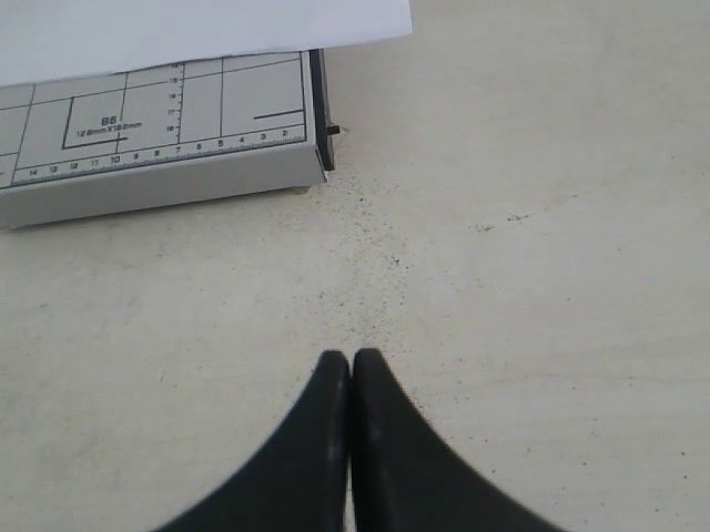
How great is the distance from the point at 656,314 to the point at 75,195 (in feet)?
0.875

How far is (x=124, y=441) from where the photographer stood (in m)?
0.237

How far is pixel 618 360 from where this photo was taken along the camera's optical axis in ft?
0.725

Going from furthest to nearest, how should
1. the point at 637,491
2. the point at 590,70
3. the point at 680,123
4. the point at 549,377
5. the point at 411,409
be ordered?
the point at 590,70
the point at 680,123
the point at 549,377
the point at 637,491
the point at 411,409

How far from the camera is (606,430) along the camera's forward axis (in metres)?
0.210

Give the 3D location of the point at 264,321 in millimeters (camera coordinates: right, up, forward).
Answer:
(-41, -36, 252)

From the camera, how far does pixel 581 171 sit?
0.261 metres

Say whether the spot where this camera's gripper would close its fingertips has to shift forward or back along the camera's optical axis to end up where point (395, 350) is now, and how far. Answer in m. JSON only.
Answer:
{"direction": "forward", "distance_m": 0.116}

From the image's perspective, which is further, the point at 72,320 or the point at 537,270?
the point at 72,320

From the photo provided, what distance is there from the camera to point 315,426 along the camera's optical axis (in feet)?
0.277

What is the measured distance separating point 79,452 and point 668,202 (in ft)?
0.922

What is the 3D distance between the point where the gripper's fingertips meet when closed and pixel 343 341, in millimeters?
122

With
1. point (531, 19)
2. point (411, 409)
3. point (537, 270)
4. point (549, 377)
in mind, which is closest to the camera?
point (411, 409)

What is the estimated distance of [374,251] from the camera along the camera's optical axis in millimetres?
260

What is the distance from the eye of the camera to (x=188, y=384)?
244 mm

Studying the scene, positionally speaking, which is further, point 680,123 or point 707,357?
point 680,123

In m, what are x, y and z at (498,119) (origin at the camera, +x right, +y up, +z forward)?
(0.075, 0.064, 0.282)

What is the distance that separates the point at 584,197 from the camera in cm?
25.5

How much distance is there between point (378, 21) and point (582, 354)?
18.1cm

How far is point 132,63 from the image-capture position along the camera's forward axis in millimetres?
285

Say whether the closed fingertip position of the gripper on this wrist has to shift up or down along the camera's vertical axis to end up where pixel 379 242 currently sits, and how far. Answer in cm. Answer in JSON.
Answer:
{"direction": "up", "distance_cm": 3.3}

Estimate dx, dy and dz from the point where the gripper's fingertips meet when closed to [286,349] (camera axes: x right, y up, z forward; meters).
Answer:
(-0.029, -0.015, 0.124)

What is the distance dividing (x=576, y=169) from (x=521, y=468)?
13.9 centimetres

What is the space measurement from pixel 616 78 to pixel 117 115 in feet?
0.826

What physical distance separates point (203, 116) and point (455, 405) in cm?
17.4

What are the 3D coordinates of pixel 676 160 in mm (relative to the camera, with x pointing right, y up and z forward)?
(150, 39, 256)

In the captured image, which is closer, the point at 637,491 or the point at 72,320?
the point at 637,491
